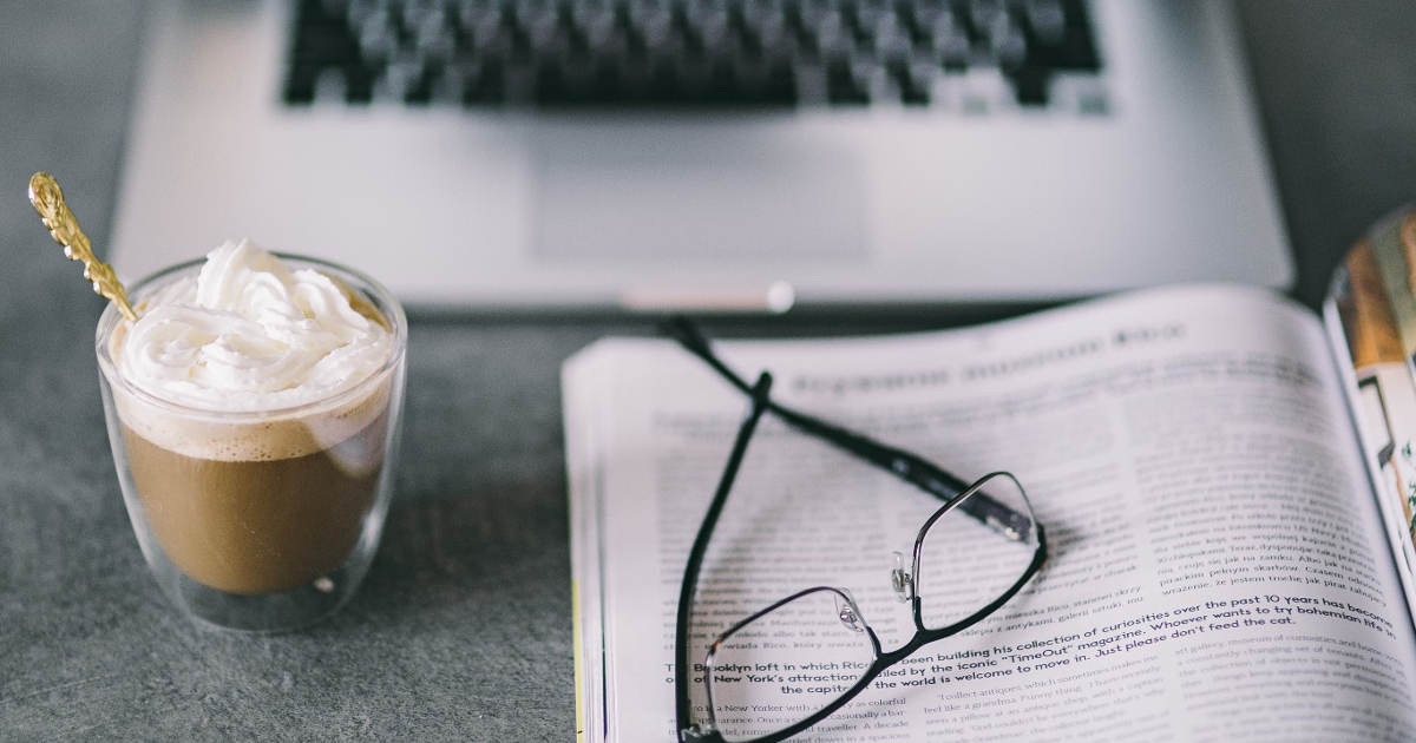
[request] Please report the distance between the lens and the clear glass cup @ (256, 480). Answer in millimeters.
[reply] 437
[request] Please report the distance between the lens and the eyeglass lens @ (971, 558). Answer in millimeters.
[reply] 496
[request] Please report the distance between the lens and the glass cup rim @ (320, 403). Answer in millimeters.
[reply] 426
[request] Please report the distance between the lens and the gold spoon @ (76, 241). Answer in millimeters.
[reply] 430
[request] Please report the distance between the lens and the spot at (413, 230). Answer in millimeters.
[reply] 565
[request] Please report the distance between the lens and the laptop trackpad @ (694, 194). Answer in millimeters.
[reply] 584
